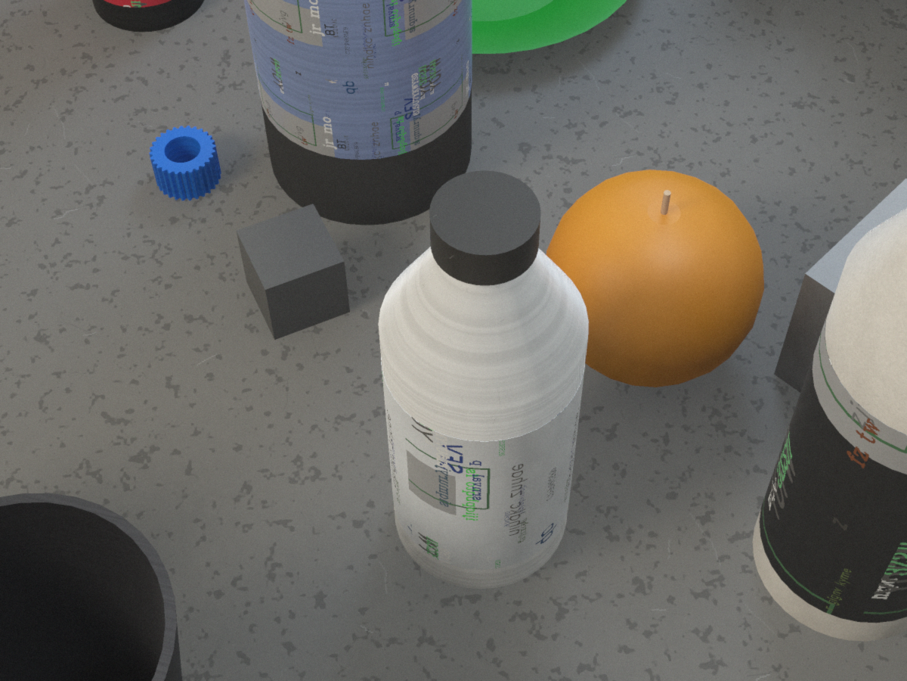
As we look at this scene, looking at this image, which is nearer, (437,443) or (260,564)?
(437,443)

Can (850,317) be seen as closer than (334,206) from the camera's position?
Yes

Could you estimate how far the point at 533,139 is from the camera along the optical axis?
620mm

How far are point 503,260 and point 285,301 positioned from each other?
0.186m

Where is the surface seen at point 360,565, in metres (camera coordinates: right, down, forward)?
(-0.033, 0.080, 0.500)

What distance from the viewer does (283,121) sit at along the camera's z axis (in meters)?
0.561

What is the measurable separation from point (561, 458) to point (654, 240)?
0.092m

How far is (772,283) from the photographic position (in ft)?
1.878

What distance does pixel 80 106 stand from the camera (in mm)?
635

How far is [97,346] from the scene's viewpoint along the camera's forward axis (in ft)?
1.827

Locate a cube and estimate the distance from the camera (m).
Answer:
(294, 271), 0.537 m

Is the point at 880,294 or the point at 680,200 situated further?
the point at 680,200

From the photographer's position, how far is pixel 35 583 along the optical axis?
1.391 feet

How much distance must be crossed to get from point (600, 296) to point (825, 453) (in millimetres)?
109

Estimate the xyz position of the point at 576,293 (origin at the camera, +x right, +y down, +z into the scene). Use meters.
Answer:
(0.037, -0.014, 0.420)

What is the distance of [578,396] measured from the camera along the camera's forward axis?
1.415 ft

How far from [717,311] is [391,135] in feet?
0.485

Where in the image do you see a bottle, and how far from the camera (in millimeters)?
[482,387], 398 millimeters

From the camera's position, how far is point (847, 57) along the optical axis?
649 millimetres
